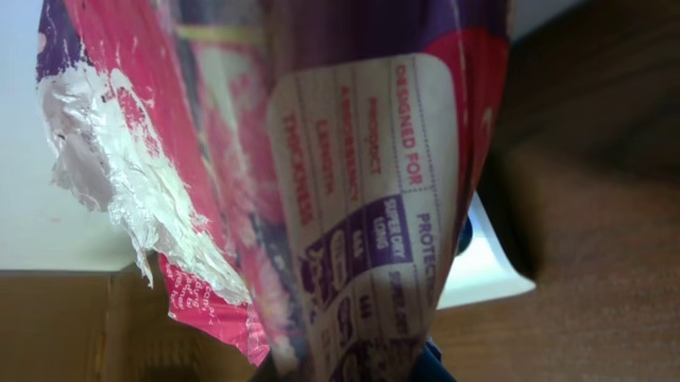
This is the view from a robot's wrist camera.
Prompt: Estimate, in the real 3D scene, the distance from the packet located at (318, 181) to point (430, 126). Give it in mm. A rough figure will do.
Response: 22 millimetres.

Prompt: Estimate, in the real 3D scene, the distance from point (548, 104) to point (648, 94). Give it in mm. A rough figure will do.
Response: 47 millimetres.

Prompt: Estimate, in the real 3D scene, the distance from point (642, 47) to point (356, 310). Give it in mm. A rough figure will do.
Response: 234 millimetres.

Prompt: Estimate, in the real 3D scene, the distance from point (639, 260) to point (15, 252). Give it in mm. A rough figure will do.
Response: 717 millimetres.

